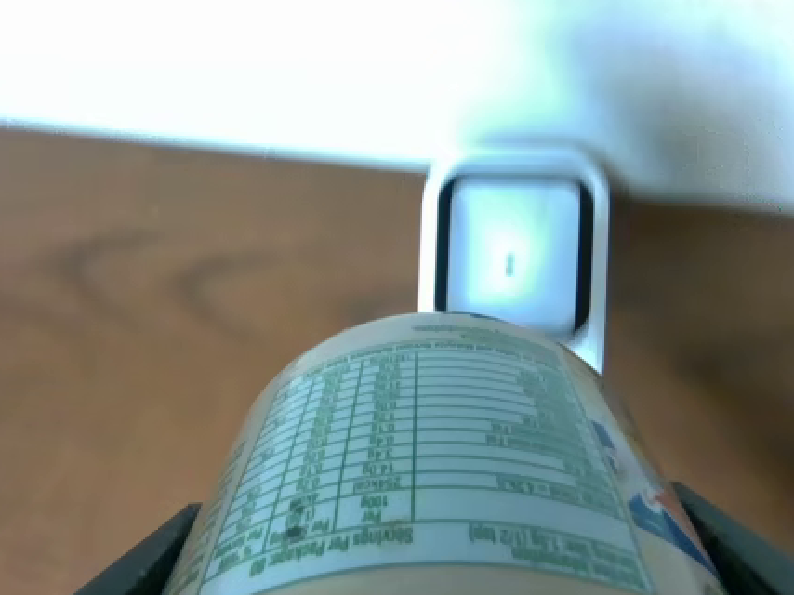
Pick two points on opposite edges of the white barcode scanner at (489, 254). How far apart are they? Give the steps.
Physical size ≈ 8.5 cm
Edge pixels: (420, 252), (606, 260)
Size in pixels = √((606 − 420)² + (260 − 252)²) = 186 px
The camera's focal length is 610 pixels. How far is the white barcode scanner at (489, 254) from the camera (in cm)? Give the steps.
Depth = focal length × physical size / size in pixels = 610 × 8.5 / 186 = 27.9 cm
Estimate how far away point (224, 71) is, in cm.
32.9
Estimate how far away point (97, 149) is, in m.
0.42
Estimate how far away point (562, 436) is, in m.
0.07
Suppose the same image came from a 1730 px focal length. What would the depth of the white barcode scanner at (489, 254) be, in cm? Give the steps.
Depth = focal length × physical size / size in pixels = 1730 × 8.5 / 186 = 79.1 cm
